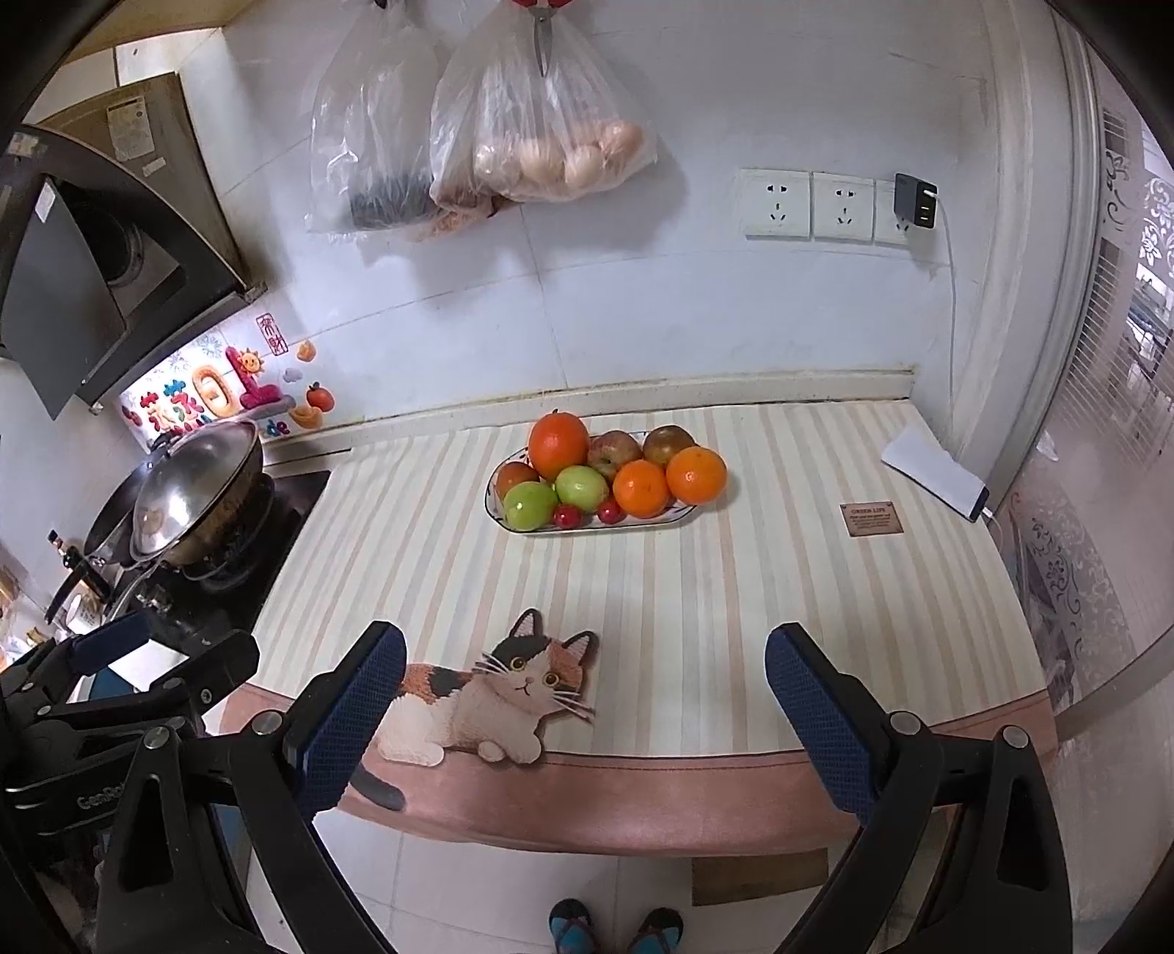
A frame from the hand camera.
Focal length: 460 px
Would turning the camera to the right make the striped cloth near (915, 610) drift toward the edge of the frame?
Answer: no
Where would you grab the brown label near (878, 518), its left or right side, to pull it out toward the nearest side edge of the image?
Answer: right
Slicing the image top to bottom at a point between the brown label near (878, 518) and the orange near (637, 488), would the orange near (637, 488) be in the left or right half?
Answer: left
